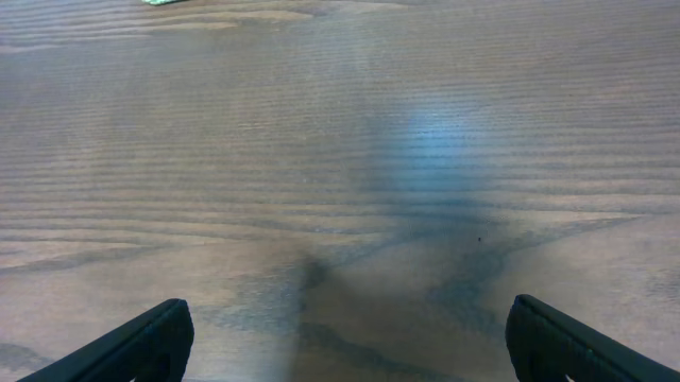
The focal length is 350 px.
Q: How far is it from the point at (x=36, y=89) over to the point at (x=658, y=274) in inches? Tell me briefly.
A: That's roughly 16.4in.
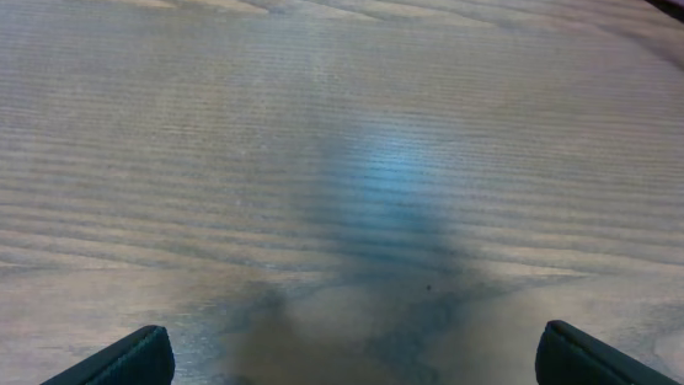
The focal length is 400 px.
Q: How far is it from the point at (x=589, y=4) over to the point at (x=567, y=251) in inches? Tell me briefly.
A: That's roughly 8.4in.
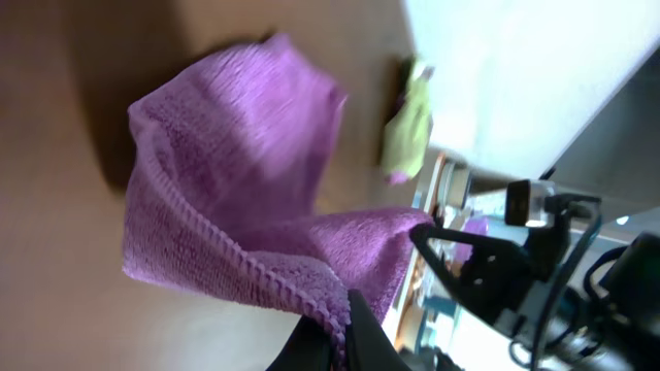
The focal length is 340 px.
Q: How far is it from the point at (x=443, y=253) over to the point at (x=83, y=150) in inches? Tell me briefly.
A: That's roughly 10.2in.
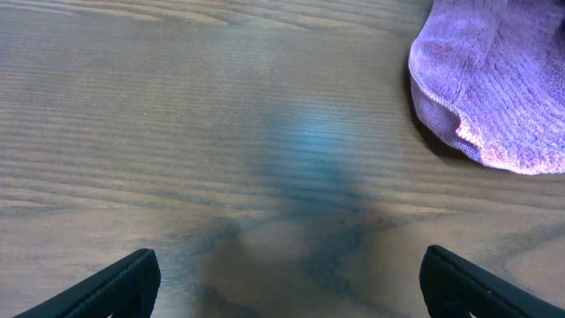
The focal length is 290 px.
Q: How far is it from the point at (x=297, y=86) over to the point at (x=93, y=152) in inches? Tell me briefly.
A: That's roughly 6.2in.
